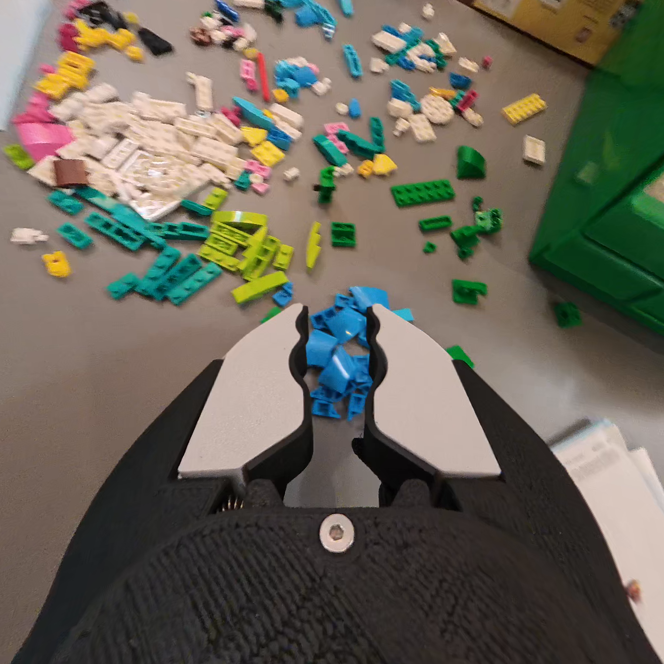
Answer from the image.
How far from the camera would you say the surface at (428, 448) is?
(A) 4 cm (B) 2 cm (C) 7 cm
C
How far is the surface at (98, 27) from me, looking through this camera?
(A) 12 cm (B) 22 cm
B
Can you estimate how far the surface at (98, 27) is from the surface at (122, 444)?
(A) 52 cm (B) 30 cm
B
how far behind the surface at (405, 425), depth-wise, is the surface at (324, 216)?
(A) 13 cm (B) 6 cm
A
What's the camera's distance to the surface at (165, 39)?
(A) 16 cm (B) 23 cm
B
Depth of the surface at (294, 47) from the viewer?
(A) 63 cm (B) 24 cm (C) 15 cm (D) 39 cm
B
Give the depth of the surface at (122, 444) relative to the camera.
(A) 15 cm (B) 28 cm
A
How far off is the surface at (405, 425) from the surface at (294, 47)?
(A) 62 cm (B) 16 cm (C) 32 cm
C
